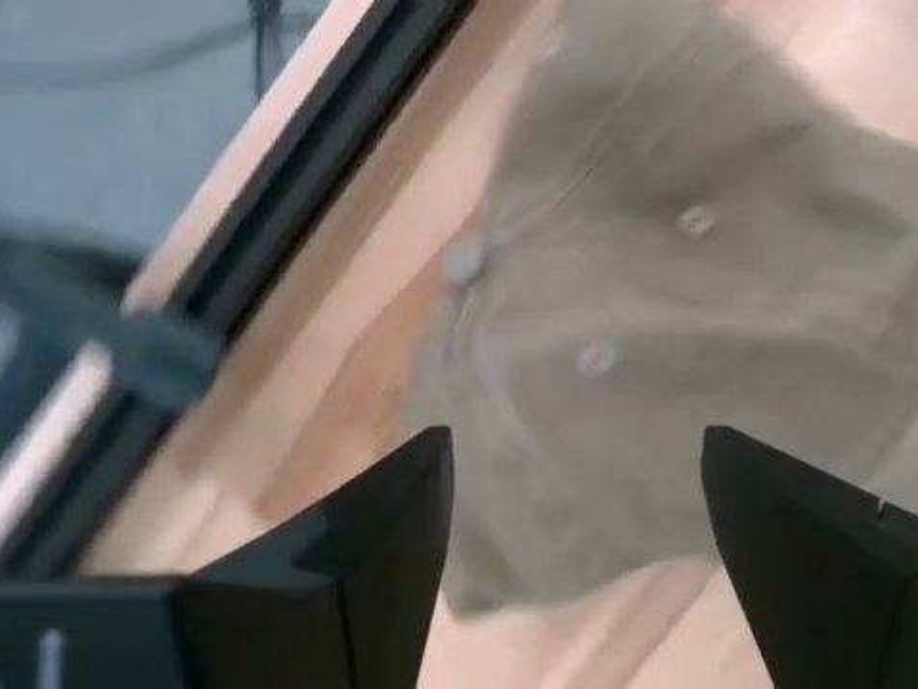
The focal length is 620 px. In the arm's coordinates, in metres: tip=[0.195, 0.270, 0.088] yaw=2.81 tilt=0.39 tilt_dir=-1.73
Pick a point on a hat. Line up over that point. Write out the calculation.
Hat: at (714, 328)
Going straight down, the gripper lands at: (581, 431)
Offset right in the image: about 0.032 m
Offset up in the image: about 0.026 m
Image right, in the arm's axes = (cos(yaw), sin(yaw)) = (cos(2.81), sin(2.81)) = (-0.946, 0.326)
Image up, in the arm's axes = (-sin(yaw), cos(yaw)) = (-0.326, -0.946)
Move = offset right * image right + offset up * image up = 0.032 * (-0.946, 0.326) + 0.026 * (-0.326, -0.946) = (-0.039, -0.014) m
Target = tip + move = (0.195, 0.270) + (-0.039, -0.014) = (0.156, 0.256) m
Distance to move = sqrt((-0.039)^2 + (-0.014)^2) = 0.041 m
Already lined up (within 0.02 m)? 0.041 >= 0.02, so no
